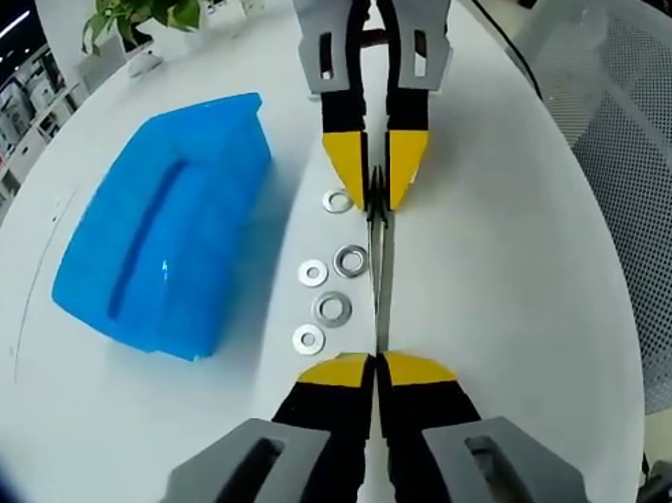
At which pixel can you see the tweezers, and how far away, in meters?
(381, 289), 0.145 meters

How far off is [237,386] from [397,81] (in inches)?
6.94

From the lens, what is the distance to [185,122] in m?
0.191

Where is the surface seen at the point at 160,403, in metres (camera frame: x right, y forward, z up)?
(-0.105, 0.130, -0.091)

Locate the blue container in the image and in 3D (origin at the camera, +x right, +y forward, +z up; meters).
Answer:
[169,228], at (-0.126, 0.191, 0.013)

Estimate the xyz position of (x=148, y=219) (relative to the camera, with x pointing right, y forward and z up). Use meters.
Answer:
(-0.154, 0.199, 0.021)

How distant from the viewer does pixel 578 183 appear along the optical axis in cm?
15.0

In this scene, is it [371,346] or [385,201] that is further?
[385,201]

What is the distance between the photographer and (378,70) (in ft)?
0.865

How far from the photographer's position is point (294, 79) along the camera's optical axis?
279mm

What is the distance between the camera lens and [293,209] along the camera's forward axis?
18.1 centimetres

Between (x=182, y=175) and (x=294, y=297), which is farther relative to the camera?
(x=182, y=175)

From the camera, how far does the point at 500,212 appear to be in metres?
0.153

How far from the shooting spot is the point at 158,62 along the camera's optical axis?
0.491 m

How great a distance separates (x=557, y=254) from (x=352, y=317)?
122mm

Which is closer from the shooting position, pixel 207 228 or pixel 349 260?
pixel 207 228

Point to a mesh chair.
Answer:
(671, 167)

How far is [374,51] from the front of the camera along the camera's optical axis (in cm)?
29.4

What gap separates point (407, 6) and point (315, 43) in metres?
0.052

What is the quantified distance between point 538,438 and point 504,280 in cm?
8.7
